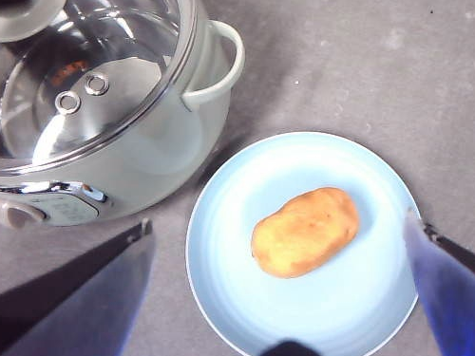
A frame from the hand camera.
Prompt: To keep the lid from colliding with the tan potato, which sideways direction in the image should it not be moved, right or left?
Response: Right.

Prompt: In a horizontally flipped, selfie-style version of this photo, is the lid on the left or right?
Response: Right.

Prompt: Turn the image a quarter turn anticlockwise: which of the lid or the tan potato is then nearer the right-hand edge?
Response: The tan potato.

